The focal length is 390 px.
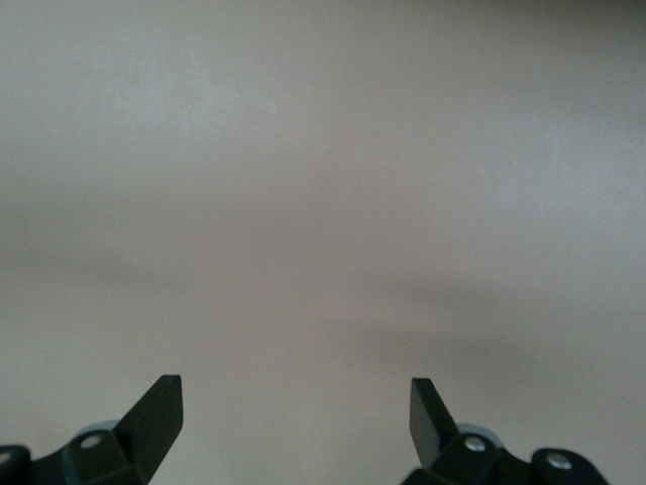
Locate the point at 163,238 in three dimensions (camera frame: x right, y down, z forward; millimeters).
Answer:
(-225, -7, 539)

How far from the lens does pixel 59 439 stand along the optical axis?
23.48 inches

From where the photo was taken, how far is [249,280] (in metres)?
0.547

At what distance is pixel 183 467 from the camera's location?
0.602 m

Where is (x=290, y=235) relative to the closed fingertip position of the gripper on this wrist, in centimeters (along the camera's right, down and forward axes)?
(-3.8, -7.1, 37.2)

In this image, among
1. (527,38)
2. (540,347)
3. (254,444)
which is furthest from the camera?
(254,444)

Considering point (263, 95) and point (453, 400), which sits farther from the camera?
point (453, 400)

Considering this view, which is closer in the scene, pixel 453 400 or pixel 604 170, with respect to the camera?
pixel 604 170

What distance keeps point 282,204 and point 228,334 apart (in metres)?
0.204

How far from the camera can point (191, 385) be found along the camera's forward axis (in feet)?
1.894

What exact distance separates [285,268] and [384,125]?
9.14 inches

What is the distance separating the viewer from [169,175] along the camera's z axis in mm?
524

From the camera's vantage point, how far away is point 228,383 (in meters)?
0.576

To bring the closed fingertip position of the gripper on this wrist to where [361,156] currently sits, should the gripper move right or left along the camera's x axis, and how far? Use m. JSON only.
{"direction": "right", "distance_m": 0.059}

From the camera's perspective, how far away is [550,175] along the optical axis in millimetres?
515

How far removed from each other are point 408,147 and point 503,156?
0.126m

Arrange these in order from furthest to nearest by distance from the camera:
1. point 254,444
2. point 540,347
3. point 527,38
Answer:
point 254,444 → point 540,347 → point 527,38

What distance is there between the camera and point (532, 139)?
0.508 metres

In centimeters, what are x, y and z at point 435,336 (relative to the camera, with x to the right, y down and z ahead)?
(15.7, 13.3, 55.7)

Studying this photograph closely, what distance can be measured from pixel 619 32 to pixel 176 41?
55.7cm

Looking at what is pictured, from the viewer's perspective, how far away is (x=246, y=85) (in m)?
0.502

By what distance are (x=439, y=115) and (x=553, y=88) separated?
0.149 metres

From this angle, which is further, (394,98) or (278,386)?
(278,386)

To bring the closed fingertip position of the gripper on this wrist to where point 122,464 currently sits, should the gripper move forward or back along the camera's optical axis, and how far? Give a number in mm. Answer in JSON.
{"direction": "back", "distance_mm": 64}

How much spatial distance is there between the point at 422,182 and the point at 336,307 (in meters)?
0.208

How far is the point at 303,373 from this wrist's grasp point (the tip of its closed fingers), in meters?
0.428

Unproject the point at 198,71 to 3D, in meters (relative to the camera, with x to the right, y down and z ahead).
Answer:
(-0.164, -0.223, 0.500)
